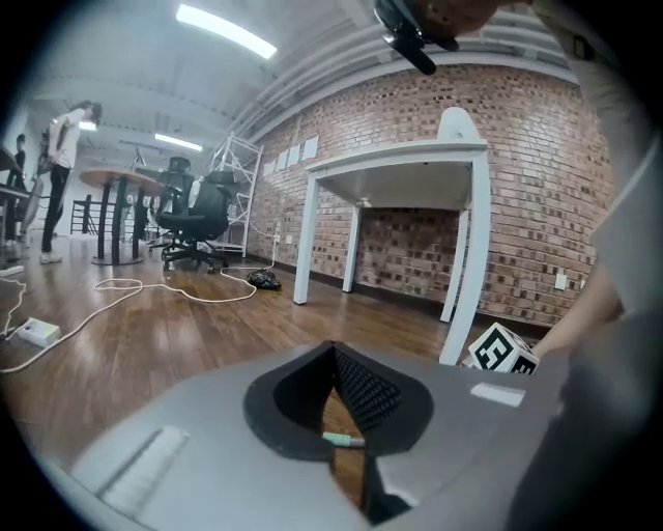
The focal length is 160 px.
Q1. Camera-to-white table seen at (399, 161) range?
(A) 500 mm (B) 2277 mm (C) 1067 mm
A1. A

Q2. Please report the distance between the lens and the spot at (306, 339).
(A) 1089 mm (B) 520 mm
A2. B

Q3. Along the viewing direction, how far away is the spot at (218, 275)?
(A) 1132 mm (B) 3272 mm (C) 5564 mm (D) 1924 mm
A3. A

Q4. Is it the case that the spot at (317, 133) is closer to the camera than the spot at (453, 313)?
(A) Yes (B) No
A4. B

Q5. For this image, determine the depth of the spot at (396, 155).
(A) 501 mm (B) 144 mm (C) 268 mm
A5. A

Q6. Check whether the distance from the camera to the spot at (193, 298) is below 330 mm.
(A) No (B) Yes
A6. A

